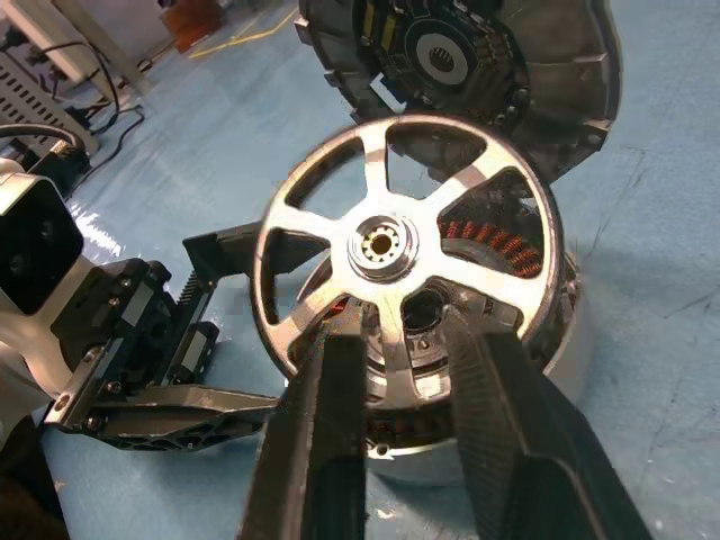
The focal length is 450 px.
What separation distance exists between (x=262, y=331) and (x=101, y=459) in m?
0.166

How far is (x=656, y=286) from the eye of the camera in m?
0.136

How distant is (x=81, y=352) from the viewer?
0.563ft

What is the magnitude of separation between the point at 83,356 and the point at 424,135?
0.152 meters

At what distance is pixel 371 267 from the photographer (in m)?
0.099

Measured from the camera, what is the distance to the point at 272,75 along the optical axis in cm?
47.5

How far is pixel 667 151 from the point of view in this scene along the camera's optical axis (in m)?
0.166

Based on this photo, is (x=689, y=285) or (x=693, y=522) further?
(x=689, y=285)

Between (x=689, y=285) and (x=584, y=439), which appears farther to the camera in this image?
(x=689, y=285)

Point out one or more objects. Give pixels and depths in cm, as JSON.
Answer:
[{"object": "spoked rotor", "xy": [394, 242], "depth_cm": 10.1}]

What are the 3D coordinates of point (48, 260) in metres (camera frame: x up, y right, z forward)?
(0.004, -0.119, 0.170)

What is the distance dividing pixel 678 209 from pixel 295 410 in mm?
151

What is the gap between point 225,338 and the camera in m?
0.225

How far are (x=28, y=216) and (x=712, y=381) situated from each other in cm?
22.6

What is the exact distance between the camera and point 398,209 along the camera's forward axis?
10.7 cm

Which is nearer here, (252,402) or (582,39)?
(582,39)

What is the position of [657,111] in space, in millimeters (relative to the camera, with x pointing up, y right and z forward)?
(65, 124, 180)

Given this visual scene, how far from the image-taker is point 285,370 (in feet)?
0.354
